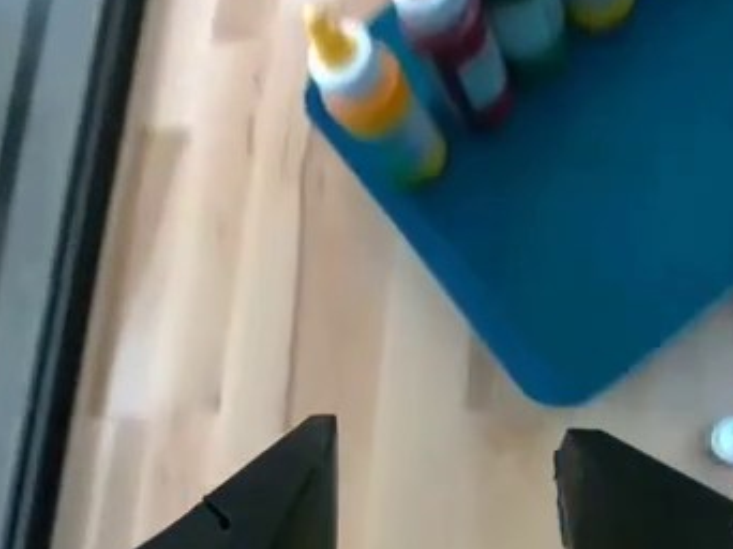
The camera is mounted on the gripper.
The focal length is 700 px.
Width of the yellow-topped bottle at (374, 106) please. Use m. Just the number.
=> 0.033
